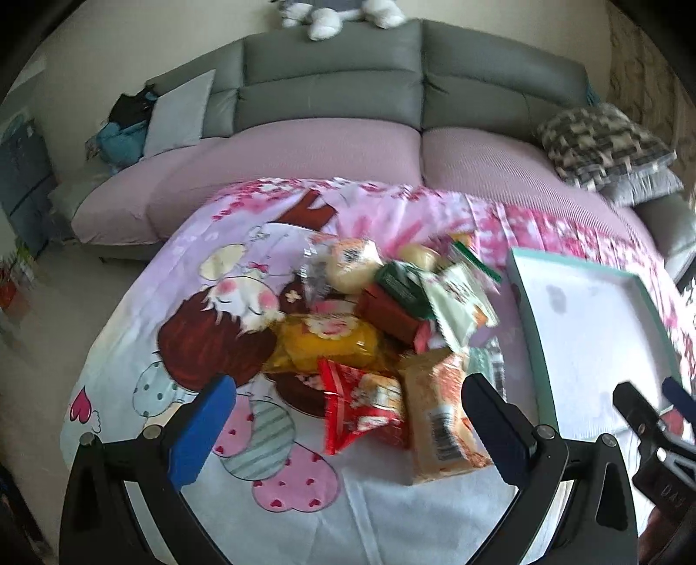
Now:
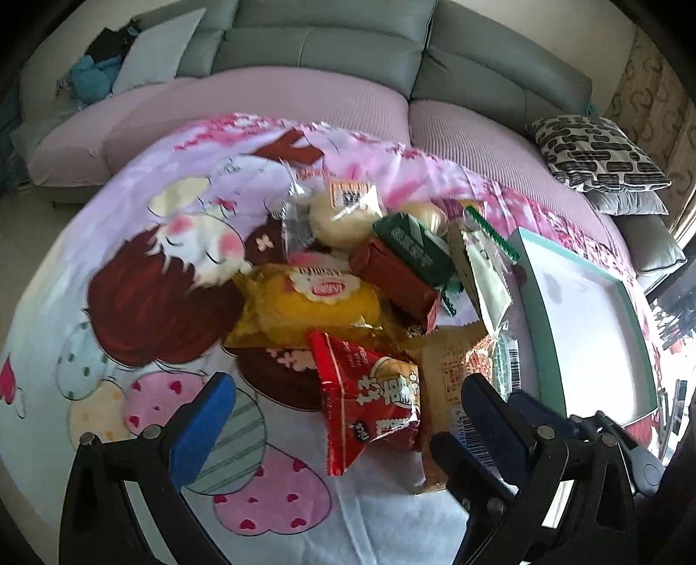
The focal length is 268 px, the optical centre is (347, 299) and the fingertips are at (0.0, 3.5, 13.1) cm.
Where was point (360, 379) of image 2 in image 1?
[352, 390]
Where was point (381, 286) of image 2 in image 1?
[377, 322]
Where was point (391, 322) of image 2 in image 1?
[386, 349]
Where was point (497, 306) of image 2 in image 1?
[462, 329]
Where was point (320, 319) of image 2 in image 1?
[328, 350]
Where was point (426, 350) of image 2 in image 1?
[409, 368]
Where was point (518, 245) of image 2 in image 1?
[513, 266]
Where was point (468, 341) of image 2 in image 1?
[437, 359]
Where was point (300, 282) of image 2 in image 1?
[313, 326]
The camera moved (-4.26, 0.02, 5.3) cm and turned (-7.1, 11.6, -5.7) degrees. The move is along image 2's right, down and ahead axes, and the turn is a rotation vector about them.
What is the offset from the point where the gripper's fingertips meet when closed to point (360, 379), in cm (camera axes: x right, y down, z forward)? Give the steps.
In image 1: (352, 390)
Lens distortion: small
With the camera's turn undone = (352, 390) rotated by (7.1, -11.6, 5.7) degrees = (291, 353)
Parallax in x = 291 − 360 = -69 px
Pixels from centre = 291 − 347 = -56 px
Depth = (focal length × move right − pixels from centre × move ahead) ÷ parallax = (268 × (-4.26) − (-56) × 5.3) ÷ (-69) = (-1141.68 − (-296.8)) ÷ (-69) = -844.88 ÷ (-69) = 12.2 cm
Right of the camera ≈ 0.6 cm
Down from the camera ≈ 3.8 cm
From the fingertips = (right, down, depth) − fingertips = (0.6, 3.8, 12.2) − (0.0, 3.5, 13.1) = (0.6, 0.3, -0.9) cm
Between the fingers? yes
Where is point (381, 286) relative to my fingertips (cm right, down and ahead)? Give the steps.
In image 1: (377, 322)
Lens distortion: small
With the camera's turn undone = (377, 322) rotated by (7.1, -11.6, 5.7) degrees = (322, 289)
Parallax in x = 322 − 381 = -59 px
Pixels from centre = 322 − 347 = -25 px
Depth = (focal length × move right − pixels from centre × move ahead) ÷ parallax = (268 × (-4.26) − (-25) × 5.3) ÷ (-59) = (-1141.68 − (-132.5)) ÷ (-59) = -1009.18 ÷ (-59) = 17.1 cm
Right of the camera = (x − centre x) × depth ÷ focal length = (381 − 347) × 17.1 ÷ 268 = 2.2 cm
Down from the camera = (y − centre y) × depth ÷ focal length = (286 − 299) × 17.1 ÷ 268 = -0.8 cm
From the fingertips = (right, down, depth) − fingertips = (2.2, -0.8, 17.1) − (0.0, 3.5, 13.1) = (2.2, -4.3, 4.0) cm
Between the fingers? no
